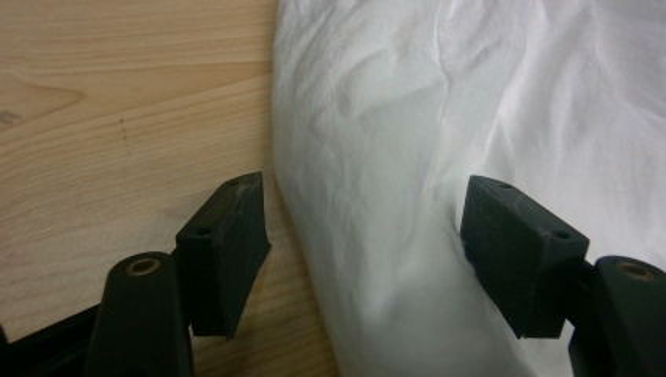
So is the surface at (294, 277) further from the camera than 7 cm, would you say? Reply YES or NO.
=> YES
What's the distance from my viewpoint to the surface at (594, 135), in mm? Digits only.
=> 144
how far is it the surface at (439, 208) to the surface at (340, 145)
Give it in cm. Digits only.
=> 3.6
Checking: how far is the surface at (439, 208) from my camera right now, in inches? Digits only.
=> 4.0
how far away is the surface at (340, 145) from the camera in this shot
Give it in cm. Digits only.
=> 10.8
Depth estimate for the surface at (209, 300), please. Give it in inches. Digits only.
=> 2.6
